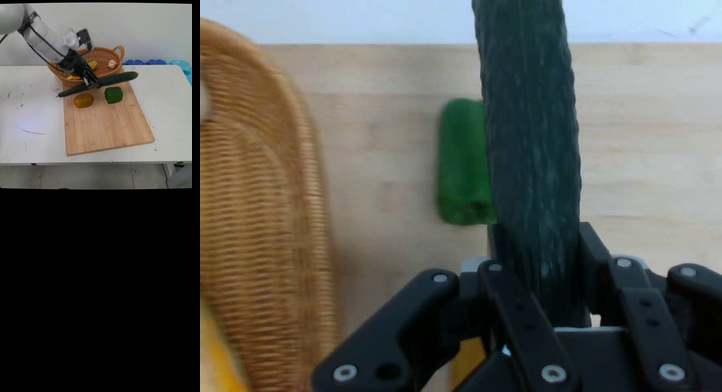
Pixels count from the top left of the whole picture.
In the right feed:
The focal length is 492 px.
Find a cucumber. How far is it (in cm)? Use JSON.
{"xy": [530, 147], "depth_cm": 17.5}
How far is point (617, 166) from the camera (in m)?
0.355
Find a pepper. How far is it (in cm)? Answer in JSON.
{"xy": [462, 163], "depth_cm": 30.3}
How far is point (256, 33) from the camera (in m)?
0.421
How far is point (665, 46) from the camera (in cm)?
38.3
